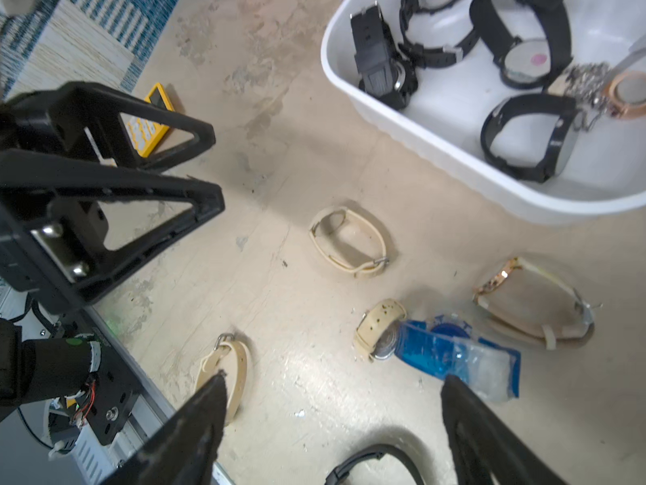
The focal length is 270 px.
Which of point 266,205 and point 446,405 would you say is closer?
point 446,405

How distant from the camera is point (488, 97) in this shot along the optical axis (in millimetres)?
225

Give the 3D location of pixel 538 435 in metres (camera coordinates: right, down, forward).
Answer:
(0.137, 0.114, 0.167)

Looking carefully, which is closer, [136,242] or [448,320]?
[136,242]

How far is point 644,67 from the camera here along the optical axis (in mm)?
172

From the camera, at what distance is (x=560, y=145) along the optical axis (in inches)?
6.44

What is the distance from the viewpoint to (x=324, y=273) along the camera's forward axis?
25.6cm

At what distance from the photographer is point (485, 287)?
7.10 inches

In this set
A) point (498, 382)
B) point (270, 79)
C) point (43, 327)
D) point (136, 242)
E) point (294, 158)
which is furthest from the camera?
point (43, 327)

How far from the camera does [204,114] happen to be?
38.9cm

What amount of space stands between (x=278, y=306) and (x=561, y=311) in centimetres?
22.4

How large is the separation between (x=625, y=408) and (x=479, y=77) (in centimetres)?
24.2

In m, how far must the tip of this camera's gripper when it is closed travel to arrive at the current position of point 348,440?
0.154

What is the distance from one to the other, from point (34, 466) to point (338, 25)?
59.4 cm

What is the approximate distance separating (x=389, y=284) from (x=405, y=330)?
0.232 feet

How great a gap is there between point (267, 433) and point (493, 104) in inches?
12.96

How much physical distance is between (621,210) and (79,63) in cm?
73.4

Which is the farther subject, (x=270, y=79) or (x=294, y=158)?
(x=270, y=79)

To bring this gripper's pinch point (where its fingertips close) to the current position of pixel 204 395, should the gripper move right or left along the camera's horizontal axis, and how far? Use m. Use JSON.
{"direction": "left", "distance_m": 0.041}

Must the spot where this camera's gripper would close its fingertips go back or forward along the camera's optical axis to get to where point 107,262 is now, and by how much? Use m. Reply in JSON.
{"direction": "forward", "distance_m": 0.043}

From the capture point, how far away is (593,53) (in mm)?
195

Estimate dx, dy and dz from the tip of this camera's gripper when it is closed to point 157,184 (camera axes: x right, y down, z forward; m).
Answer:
(-0.082, -0.075, 0.035)

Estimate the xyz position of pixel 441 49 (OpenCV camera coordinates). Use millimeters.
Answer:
(103, -155, 229)

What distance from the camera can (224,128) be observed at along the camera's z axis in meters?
0.363

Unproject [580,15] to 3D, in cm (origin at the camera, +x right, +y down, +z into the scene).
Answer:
(19.6, -16.0, 19.6)

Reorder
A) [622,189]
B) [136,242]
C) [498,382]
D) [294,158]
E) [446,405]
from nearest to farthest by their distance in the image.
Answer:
[446,405]
[498,382]
[136,242]
[622,189]
[294,158]

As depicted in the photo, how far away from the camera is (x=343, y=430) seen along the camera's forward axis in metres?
0.219
